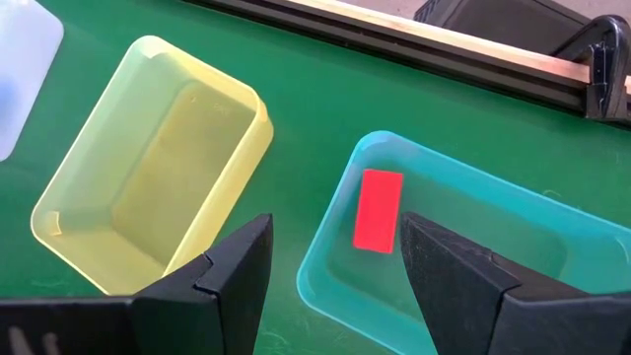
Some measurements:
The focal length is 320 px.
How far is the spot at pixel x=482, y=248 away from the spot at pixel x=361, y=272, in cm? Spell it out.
twenty-two centimetres

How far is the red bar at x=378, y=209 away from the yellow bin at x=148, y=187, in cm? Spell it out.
twenty-three centimetres

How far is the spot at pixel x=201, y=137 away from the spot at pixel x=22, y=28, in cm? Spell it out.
twenty-two centimetres

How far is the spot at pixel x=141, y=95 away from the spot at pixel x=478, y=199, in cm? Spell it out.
thirty-one centimetres

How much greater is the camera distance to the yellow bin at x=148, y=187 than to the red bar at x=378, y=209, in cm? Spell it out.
seven centimetres

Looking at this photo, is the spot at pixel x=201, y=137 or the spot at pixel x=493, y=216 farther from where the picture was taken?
the spot at pixel x=201, y=137

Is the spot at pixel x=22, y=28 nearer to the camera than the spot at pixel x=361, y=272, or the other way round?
the spot at pixel x=361, y=272

